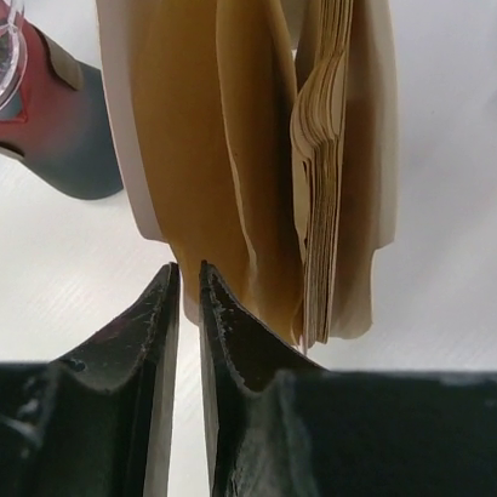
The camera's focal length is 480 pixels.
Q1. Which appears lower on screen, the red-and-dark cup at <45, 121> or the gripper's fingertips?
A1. the gripper's fingertips

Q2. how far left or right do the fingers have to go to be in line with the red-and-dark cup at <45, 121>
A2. left 2.9 inches

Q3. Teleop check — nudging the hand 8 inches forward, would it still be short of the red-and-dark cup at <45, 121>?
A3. no

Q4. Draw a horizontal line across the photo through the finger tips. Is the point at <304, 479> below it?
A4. yes

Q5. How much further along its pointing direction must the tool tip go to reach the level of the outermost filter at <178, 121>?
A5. 0.9 inches

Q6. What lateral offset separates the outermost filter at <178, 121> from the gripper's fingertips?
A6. left 0.1 inches

